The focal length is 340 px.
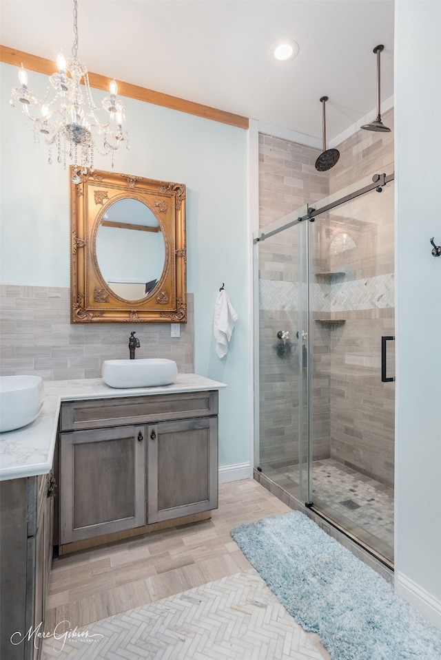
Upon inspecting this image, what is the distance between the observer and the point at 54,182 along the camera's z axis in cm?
217

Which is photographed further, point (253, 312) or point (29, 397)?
point (253, 312)

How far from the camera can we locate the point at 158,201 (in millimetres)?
2426

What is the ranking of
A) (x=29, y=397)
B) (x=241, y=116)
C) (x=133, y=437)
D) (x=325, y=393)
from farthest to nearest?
1. (x=241, y=116)
2. (x=325, y=393)
3. (x=133, y=437)
4. (x=29, y=397)

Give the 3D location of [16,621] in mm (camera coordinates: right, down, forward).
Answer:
(-535, 765, 900)

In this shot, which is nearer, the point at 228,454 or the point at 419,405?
the point at 419,405

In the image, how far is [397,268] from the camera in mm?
1549

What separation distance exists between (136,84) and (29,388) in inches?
88.9

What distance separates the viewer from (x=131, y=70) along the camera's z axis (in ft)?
7.40

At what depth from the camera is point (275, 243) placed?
2578mm

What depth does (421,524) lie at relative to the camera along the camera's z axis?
1.42m

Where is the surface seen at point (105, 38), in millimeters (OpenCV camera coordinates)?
(-673, -1704, 2004)

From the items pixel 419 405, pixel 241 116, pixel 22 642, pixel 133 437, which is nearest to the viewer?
pixel 22 642

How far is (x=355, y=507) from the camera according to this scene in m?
2.02

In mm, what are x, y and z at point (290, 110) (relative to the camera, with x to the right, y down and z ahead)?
(547, -1718, 2686)

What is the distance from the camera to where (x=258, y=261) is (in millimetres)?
2764

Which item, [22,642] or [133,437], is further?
[133,437]

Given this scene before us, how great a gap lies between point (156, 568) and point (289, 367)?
143 cm

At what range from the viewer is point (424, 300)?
1420 millimetres

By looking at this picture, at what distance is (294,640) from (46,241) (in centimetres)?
237

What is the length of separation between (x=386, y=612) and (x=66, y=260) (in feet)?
8.02

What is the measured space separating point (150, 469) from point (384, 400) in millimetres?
1464

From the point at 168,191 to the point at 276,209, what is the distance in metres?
0.97
